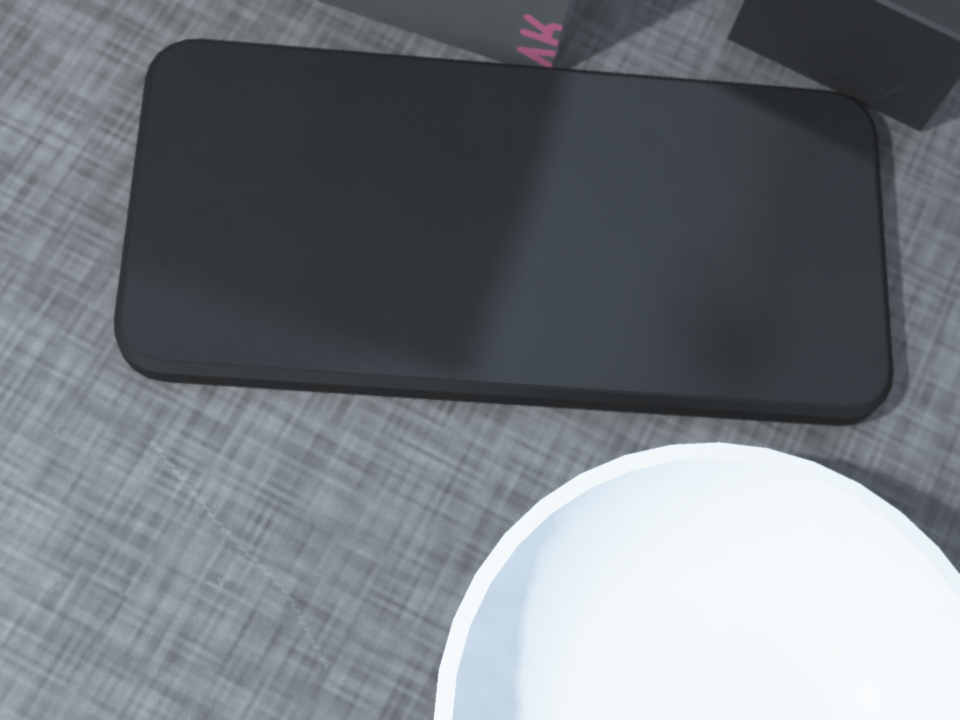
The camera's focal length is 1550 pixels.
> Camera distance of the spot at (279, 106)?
12.5in
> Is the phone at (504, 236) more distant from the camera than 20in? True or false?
false
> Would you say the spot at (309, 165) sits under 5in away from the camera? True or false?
false
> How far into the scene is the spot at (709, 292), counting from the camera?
12.3in
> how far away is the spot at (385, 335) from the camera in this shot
11.9in
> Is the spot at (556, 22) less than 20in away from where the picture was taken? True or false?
true
